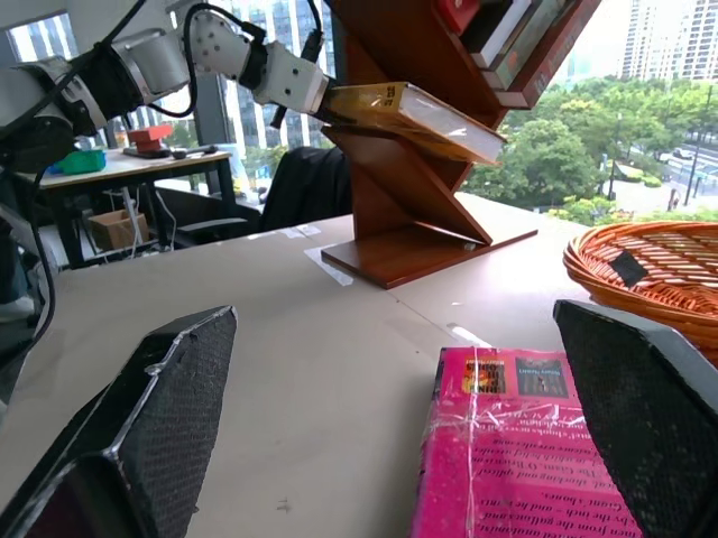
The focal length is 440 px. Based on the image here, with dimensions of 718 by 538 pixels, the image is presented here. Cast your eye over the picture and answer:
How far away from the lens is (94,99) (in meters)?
0.389

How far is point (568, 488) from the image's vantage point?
0.223m

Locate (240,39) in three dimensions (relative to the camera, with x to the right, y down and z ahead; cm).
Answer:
(-11.0, -22.3, 42.8)

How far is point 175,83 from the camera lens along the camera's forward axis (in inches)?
16.35

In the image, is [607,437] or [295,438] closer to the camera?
[607,437]

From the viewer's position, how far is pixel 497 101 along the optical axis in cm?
58.9

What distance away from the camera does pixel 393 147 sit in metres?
0.533

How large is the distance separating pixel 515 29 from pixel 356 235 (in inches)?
13.95

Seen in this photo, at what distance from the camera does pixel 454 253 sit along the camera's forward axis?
0.621 meters

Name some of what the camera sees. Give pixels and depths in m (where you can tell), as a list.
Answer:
- shelf (432, 240)
- book (417, 112): 0.430 m

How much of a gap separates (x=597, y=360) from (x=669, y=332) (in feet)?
0.049

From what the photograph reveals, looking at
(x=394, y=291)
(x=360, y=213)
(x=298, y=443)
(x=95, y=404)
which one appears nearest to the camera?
(x=95, y=404)

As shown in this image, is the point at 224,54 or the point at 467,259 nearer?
the point at 224,54

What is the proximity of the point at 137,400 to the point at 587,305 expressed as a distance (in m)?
0.087

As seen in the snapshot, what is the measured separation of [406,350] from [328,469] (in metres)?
0.153

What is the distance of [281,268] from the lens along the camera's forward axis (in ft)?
2.076

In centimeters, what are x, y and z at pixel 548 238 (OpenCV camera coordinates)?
(30.5, -4.8, 68.9)

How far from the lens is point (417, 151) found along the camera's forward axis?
22.20 inches
